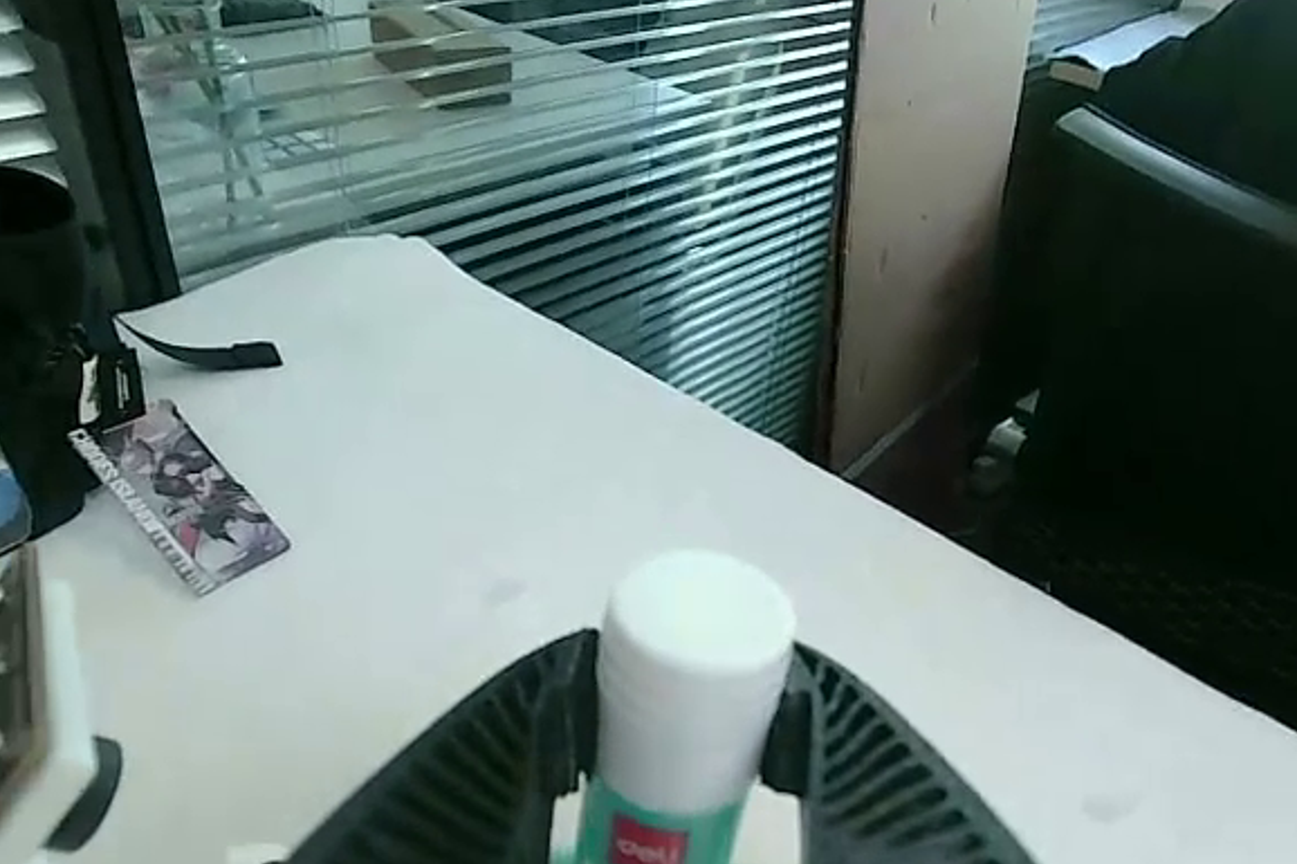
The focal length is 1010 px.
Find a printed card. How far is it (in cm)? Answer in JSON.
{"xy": [176, 492], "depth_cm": 42.1}
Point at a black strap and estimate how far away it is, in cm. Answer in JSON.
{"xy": [198, 357], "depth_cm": 53.7}
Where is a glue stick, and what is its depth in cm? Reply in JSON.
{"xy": [687, 705], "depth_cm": 12.1}
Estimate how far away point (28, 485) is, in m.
0.399
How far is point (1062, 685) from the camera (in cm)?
46.7
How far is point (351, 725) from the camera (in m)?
0.393
